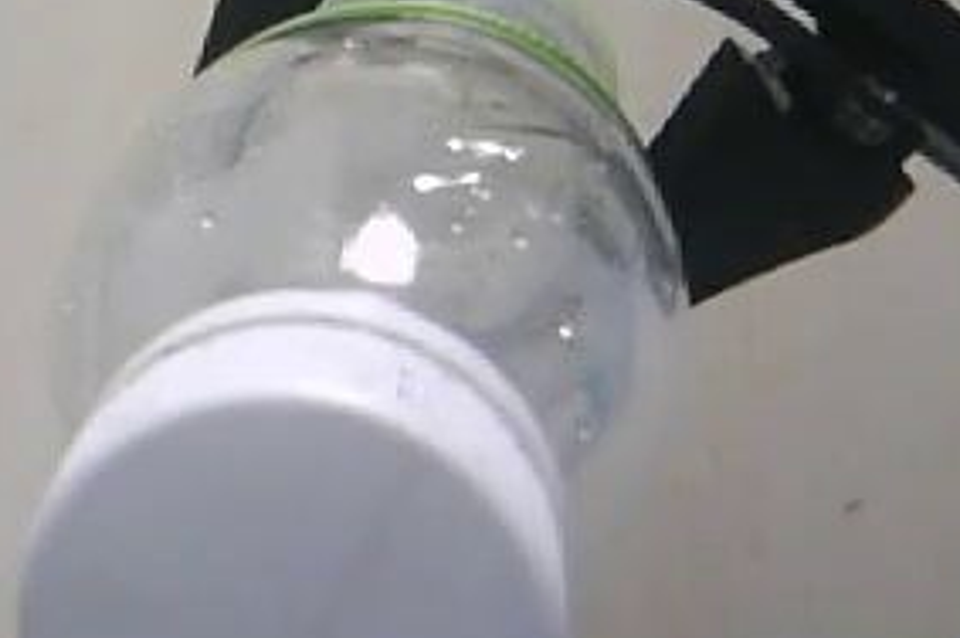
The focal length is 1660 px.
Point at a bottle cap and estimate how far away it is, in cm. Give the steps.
Position in the image: (293, 598)
Edge pixels: (25, 585), (564, 585)
Span in the image = 564 − 25 = 539 px
Physical span ≈ 4.1 cm
Distance = focal length × physical span / span in the image = 1660 × 4.1 / 539 = 12.6 cm
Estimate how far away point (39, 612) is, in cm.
12.8
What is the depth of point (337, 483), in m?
0.122
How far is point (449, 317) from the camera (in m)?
0.147
